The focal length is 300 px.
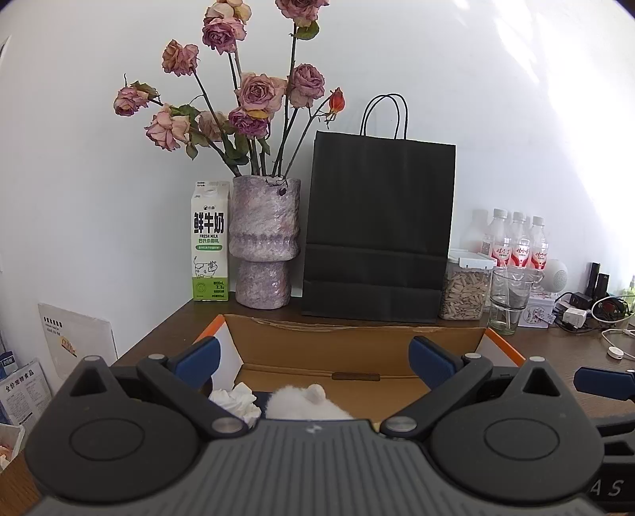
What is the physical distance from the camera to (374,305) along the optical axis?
0.528m

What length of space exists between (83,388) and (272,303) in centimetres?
48.9

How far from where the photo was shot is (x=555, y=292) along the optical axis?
1.822ft

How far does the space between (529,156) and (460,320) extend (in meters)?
0.439

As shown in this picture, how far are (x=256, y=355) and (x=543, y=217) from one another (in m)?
0.716

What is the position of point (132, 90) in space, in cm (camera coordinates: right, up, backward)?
(-31.7, 30.5, -37.7)

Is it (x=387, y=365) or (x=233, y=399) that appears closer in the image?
(x=233, y=399)

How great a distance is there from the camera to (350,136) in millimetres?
490

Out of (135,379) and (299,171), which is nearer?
(135,379)

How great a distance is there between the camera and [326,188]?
1.643 feet

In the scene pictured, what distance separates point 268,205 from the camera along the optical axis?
496 millimetres

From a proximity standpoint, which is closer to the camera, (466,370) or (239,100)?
(466,370)

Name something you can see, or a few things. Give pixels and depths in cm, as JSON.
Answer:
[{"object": "black paper bag", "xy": [379, 226], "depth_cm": 50.5}, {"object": "open cardboard box", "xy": [357, 341], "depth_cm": 33.5}, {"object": "white fluffy toy", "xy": [302, 403], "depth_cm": 18.7}, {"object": "milk carton", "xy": [210, 242], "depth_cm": 54.3}, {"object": "crumpled white tissue", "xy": [236, 401], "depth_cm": 19.8}]

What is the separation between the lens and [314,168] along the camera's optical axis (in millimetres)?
495

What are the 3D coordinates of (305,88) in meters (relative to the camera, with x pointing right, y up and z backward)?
(-0.014, 0.269, -0.392)

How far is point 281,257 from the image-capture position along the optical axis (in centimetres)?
52.4

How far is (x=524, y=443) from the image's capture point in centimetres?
4.3

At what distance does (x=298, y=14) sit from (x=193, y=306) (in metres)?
0.525
